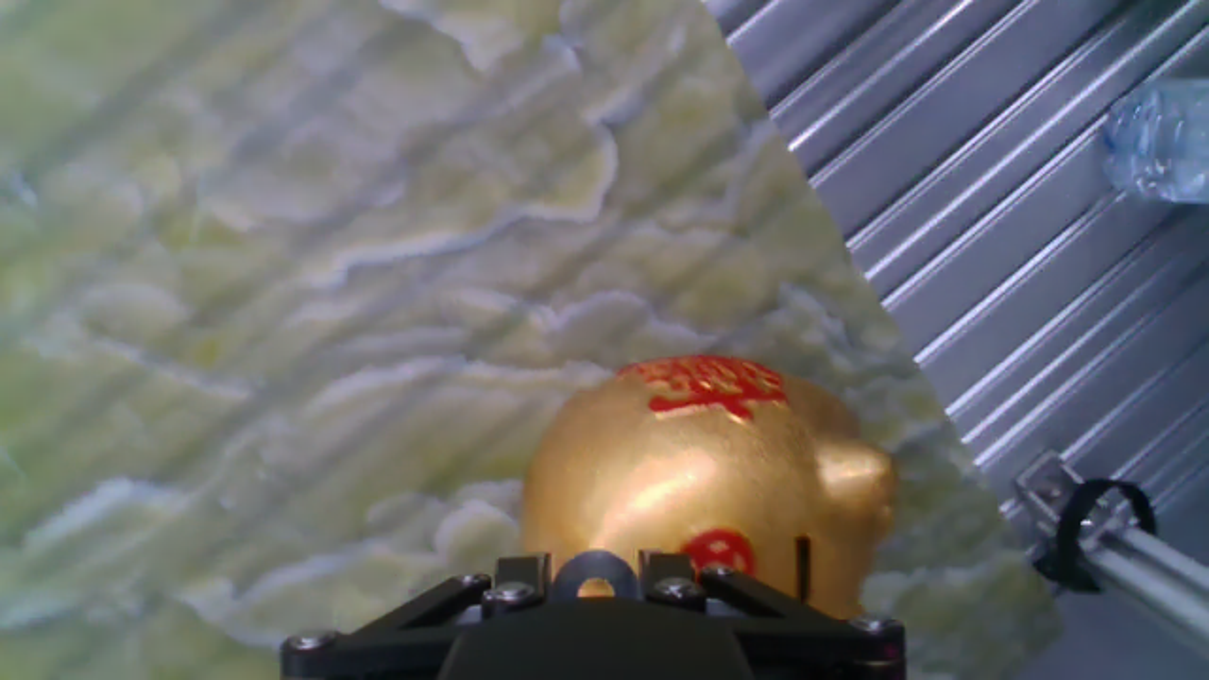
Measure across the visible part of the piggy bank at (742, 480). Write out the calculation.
Actual size ≈ 13.8 cm
Edges: (541, 444), (893, 507)
Size in pixels = sqrt((893 - 541)^2 + (507 - 444)^2) = 358 px
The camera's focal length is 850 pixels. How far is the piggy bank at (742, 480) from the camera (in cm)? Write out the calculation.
Depth = focal length * actual size / size in pixels = 850 * 13.8 / 358 = 32.8 cm
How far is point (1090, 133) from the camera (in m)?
0.445
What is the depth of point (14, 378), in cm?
33.0
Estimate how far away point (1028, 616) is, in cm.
52.4
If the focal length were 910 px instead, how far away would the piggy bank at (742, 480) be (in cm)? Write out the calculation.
Depth = focal length * actual size / size in pixels = 910 * 13.8 / 358 = 35.1 cm
